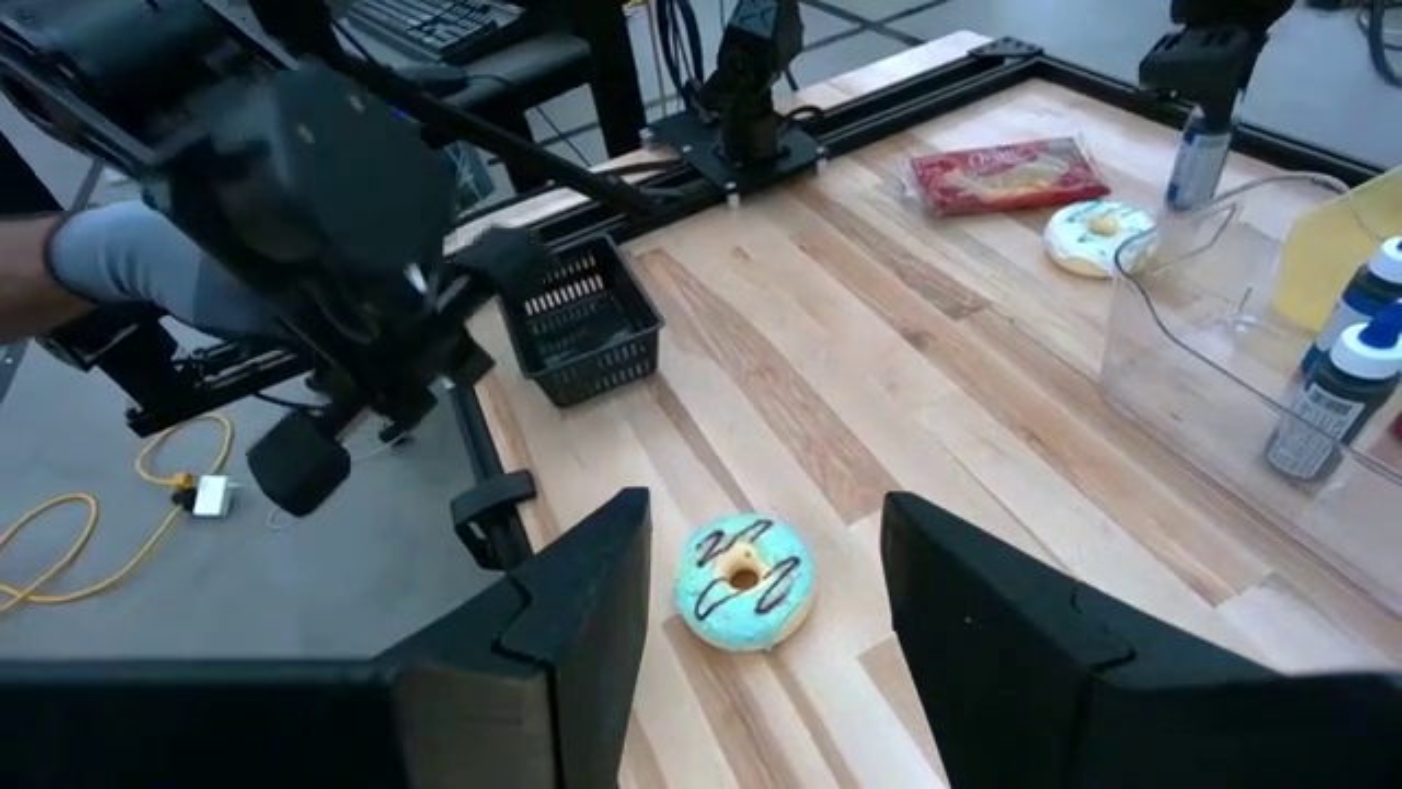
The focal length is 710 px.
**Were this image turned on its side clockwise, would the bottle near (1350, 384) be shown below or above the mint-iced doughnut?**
below

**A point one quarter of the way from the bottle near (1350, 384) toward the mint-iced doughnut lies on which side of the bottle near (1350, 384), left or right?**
left

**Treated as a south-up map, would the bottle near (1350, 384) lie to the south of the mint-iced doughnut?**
yes

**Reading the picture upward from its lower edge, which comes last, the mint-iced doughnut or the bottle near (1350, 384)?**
the bottle

